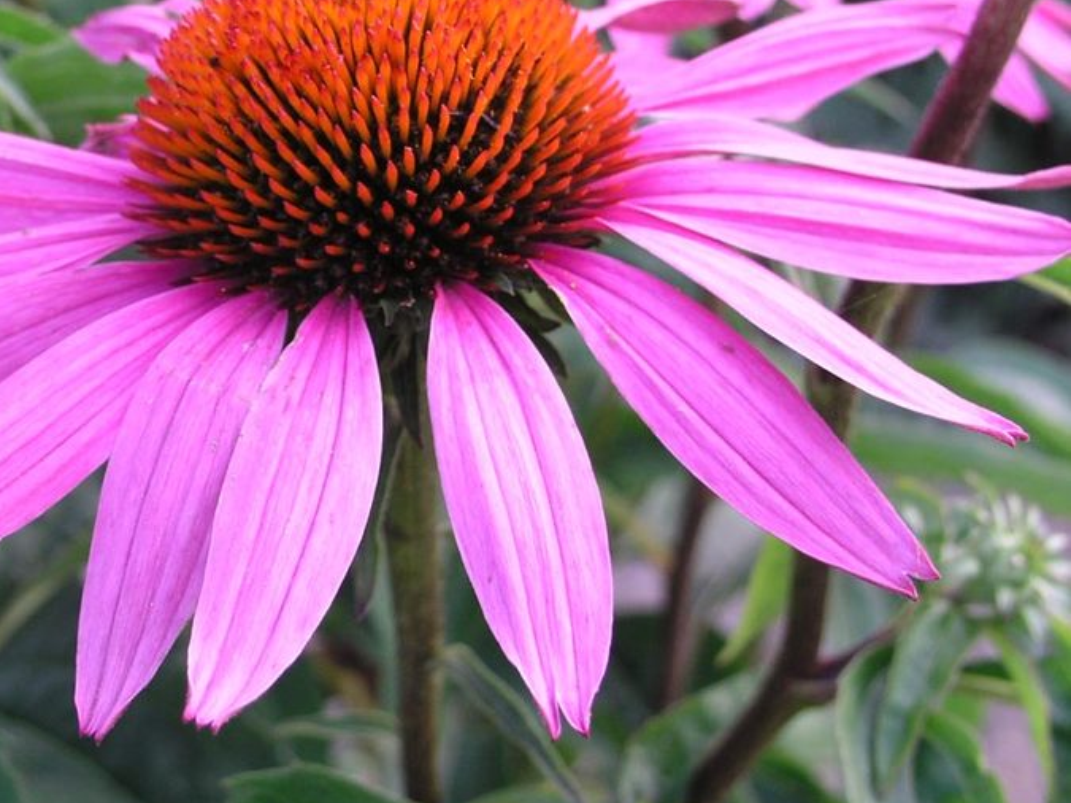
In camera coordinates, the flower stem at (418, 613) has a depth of 18.3 centimetres.
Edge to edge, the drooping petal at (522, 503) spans 1.0 centimetres.
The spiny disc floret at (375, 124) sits 17.0 centimetres from the camera.
